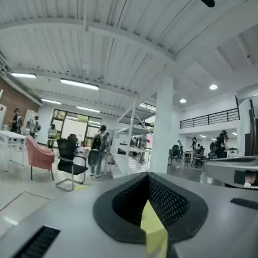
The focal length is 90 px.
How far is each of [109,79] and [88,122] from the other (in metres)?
3.110

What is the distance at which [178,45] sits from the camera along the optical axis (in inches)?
45.74

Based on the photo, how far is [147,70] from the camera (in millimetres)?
2035

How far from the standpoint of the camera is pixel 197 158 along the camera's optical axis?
3.611 meters

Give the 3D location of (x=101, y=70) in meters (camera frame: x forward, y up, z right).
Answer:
(2.340, 1.591, -0.818)

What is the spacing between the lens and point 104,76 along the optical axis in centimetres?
256.4

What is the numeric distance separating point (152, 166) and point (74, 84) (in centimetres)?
292.5

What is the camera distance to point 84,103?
4.518 m

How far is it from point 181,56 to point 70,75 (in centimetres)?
322.3

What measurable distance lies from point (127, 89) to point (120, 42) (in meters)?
1.660

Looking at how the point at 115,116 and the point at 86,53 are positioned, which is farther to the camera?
the point at 115,116

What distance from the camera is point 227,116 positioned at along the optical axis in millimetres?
3606

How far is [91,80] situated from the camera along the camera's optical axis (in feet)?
9.374

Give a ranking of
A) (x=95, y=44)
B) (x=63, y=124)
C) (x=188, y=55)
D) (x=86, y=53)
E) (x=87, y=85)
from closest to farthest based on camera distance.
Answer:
(x=188, y=55) → (x=95, y=44) → (x=86, y=53) → (x=87, y=85) → (x=63, y=124)

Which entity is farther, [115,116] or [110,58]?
[115,116]

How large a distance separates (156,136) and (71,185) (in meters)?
2.103

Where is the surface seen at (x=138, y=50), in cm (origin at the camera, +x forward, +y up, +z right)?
(153.9, 157.0, 14.0)

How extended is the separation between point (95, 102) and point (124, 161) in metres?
3.480

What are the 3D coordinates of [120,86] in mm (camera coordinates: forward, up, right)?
(2940, 1402, -316)

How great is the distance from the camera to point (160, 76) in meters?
1.805

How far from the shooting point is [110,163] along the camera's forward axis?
3.301m

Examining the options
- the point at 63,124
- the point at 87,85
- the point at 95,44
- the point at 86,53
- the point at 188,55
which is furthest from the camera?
the point at 63,124

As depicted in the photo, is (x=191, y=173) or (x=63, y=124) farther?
(x=63, y=124)
